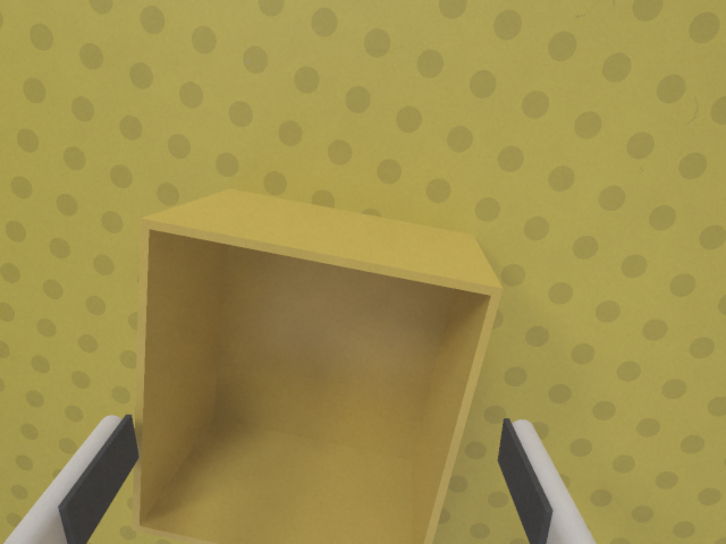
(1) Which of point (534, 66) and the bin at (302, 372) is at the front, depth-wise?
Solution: I'd say point (534, 66).
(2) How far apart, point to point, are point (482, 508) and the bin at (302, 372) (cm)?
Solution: Somewhere around 10.4 cm.
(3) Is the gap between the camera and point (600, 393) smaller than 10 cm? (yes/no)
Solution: no
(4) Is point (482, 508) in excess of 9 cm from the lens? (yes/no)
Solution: yes
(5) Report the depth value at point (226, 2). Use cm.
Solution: Roughly 16.5 cm from the viewpoint.
